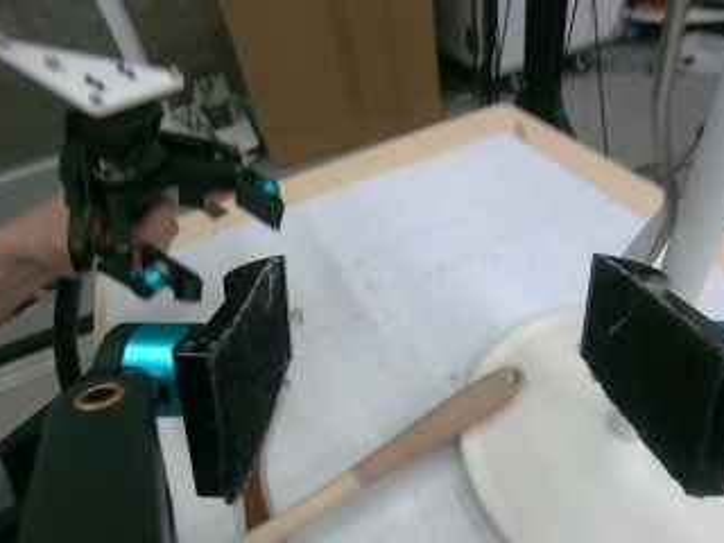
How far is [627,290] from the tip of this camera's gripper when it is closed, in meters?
0.042

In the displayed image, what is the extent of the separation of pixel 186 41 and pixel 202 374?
2.525 m

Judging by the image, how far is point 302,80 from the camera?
5.917 feet

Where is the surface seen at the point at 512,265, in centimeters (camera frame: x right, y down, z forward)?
(13.7, -0.5, 44.1)

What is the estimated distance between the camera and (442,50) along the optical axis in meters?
2.299

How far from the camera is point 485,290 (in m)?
0.425

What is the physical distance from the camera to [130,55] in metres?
1.892

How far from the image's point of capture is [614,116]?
1880 millimetres

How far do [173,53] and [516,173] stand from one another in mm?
2167

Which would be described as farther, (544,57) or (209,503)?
(544,57)

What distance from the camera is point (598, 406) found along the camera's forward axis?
313 millimetres

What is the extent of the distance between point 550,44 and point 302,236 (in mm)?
1096

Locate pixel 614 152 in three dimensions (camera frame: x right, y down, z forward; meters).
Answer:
(0.898, -0.423, 1.699)

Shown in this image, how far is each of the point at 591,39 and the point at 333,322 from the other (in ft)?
7.670

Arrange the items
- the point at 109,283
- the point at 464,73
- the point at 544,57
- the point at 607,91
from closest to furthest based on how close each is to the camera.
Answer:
the point at 109,283, the point at 544,57, the point at 607,91, the point at 464,73

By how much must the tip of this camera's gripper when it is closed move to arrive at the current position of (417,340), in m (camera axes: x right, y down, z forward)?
(0.031, 0.050, 0.286)

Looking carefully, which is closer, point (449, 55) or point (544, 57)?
point (544, 57)

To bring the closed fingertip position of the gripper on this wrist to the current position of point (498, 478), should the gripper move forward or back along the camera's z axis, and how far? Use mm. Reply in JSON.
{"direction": "forward", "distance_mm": 180}

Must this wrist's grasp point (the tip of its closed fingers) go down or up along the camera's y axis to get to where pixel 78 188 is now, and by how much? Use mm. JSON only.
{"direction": "up", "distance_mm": 56}

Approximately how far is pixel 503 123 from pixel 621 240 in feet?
0.978

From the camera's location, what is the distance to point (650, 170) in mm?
1398

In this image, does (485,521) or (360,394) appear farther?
(360,394)

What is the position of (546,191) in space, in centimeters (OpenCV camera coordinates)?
(19.7, -8.6, 51.5)

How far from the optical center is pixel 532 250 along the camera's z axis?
0.451m

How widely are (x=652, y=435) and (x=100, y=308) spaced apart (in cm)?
52.8

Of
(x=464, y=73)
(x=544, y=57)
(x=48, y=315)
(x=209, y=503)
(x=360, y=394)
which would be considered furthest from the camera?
(x=464, y=73)

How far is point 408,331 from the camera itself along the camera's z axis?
1.333 feet
